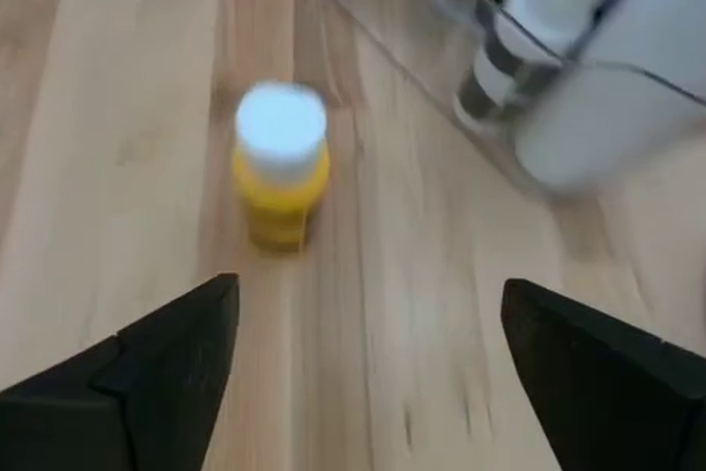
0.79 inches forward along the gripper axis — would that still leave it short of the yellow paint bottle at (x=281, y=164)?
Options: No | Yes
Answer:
Yes
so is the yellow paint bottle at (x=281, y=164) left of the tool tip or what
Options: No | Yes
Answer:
Yes
